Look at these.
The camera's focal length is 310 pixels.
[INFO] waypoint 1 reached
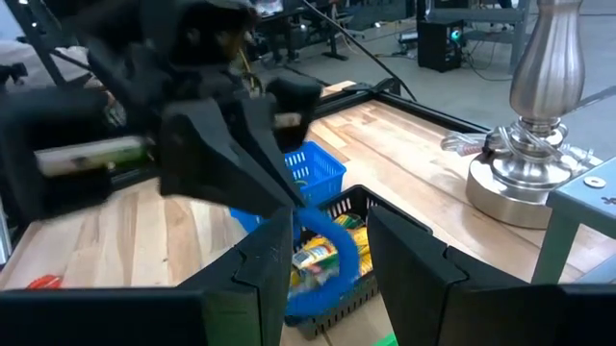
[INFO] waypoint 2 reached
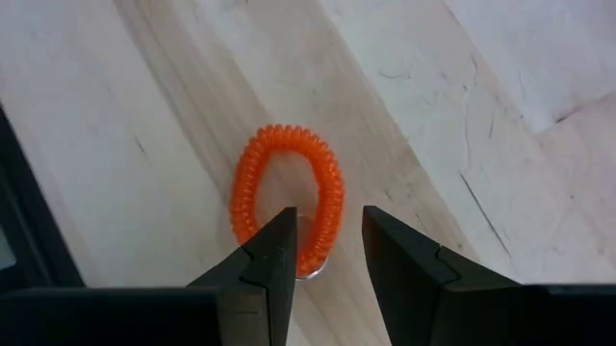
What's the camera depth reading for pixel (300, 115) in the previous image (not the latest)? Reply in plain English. That's 24.8 cm.
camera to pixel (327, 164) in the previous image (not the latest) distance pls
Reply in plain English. Somewhere near 44.3 cm.
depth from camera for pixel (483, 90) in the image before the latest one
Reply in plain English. I'd estimate 261.9 cm.
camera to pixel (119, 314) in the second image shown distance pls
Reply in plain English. Roughly 3.5 cm.
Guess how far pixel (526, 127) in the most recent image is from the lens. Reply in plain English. Looks like 12.4 cm.
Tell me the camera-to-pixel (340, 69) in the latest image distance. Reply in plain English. Its depth is about 12.8 cm.
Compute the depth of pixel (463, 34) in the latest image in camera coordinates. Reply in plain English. Estimated at 12.8 cm.
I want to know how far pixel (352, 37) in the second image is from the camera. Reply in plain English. Approximately 13.0 cm.
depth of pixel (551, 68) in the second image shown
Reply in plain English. It's about 12.6 cm away.
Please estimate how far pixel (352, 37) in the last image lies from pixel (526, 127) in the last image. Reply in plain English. I get 7.8 cm.
